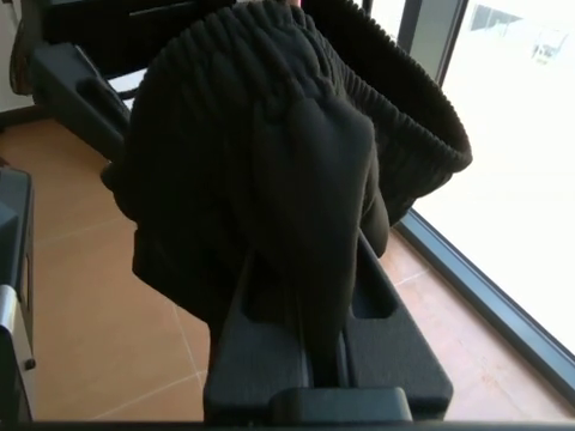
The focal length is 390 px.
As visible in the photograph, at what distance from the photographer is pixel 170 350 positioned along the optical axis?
1.273 metres

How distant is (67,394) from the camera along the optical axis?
3.826 feet

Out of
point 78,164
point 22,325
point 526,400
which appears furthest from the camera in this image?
point 78,164

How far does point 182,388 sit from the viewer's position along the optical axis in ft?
3.867

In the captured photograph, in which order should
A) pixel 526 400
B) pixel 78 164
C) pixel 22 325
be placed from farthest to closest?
pixel 78 164
pixel 526 400
pixel 22 325

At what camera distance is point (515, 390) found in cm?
115.0

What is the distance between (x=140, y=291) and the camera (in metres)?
1.446

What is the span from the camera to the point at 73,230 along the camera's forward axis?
5.545 ft

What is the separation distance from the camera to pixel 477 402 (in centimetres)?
113.5

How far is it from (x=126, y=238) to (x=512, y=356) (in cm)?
150.3

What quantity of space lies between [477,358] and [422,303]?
239 mm

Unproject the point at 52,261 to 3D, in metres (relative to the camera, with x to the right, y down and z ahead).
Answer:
(-0.975, 0.191, 1.558)

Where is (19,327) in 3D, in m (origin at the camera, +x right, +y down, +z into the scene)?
(-0.281, 0.118, 0.392)

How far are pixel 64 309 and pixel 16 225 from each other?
43.42 inches

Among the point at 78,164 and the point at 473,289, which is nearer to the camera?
the point at 473,289

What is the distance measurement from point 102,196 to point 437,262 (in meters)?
1.539

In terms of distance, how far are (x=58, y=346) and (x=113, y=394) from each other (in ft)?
0.950

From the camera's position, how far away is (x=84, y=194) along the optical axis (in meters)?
1.869

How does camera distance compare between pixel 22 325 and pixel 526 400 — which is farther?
pixel 526 400

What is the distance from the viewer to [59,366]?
1.229 metres

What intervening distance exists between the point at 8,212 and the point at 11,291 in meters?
0.125

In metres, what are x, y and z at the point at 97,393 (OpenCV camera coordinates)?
(-0.590, 0.553, 1.170)

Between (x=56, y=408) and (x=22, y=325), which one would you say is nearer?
(x=22, y=325)
